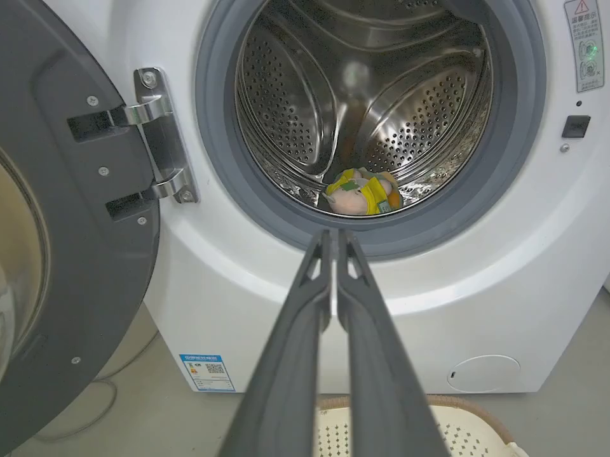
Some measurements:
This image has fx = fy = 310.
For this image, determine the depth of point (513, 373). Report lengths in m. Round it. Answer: 0.47 m
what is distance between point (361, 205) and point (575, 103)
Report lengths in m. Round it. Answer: 0.33 m
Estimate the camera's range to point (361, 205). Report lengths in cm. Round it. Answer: 53 cm
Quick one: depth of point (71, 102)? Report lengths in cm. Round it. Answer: 25 cm
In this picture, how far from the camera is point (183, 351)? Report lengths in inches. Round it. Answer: 20 in
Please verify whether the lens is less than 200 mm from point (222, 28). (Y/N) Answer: N
